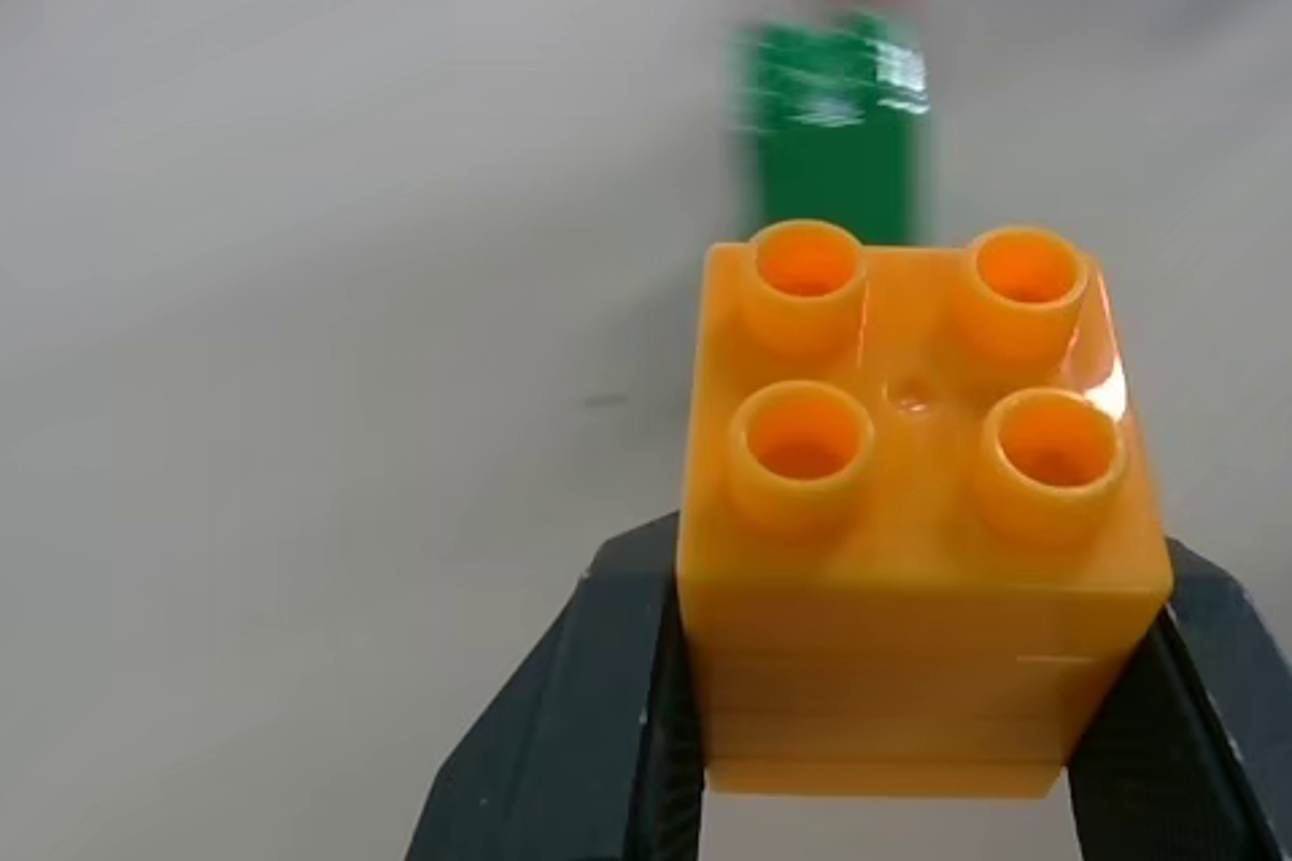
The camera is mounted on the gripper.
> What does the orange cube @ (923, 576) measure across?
1.3 inches
